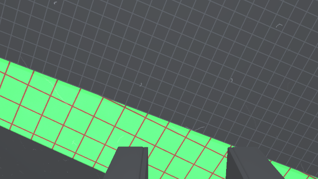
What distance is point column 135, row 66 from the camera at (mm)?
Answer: Roughly 214 millimetres.
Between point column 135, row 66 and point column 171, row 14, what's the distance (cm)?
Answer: Roughly 4.7 centimetres.
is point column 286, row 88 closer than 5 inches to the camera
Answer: No.
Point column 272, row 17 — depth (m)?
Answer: Roughly 0.204 metres.
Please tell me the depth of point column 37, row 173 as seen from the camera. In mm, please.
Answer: Roughly 1111 millimetres.
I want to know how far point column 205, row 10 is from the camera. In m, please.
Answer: Roughly 0.202 metres.
